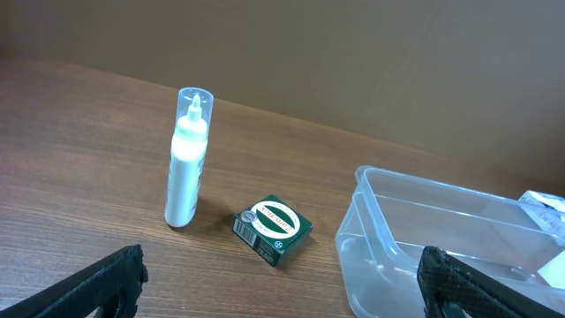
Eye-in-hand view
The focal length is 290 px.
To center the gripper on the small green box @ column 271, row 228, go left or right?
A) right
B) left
B

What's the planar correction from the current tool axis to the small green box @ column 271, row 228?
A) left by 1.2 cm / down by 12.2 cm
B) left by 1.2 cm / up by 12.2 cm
A

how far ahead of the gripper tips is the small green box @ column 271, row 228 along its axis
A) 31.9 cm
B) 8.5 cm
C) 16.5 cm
C

